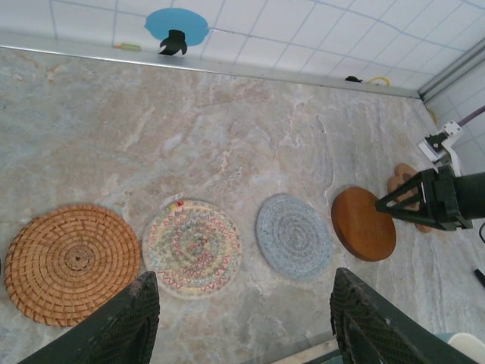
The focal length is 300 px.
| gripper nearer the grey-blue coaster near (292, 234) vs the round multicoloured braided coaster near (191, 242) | the round multicoloured braided coaster |
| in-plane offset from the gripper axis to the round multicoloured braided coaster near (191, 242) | left by 6 cm / down by 13 cm |
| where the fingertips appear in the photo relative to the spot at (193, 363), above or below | above |
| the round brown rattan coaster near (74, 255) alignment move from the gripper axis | left by 15 cm / down by 11 cm |
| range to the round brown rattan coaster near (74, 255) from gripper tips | 23 cm |
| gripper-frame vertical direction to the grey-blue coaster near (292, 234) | down |
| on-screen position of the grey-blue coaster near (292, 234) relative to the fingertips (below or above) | above |
